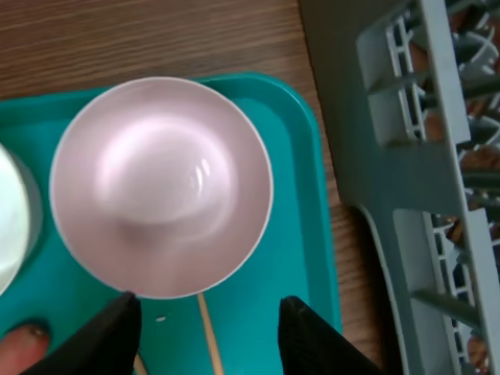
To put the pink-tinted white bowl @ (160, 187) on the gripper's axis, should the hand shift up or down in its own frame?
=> down
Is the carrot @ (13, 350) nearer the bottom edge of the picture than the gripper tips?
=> yes
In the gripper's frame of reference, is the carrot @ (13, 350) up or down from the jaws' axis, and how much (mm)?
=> 105 down
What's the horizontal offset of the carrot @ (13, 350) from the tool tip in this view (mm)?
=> 119 to the left
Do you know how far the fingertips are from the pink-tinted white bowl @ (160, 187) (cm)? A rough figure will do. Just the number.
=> 13
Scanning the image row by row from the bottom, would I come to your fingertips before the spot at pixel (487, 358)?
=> no
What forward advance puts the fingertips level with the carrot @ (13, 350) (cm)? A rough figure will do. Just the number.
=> 7
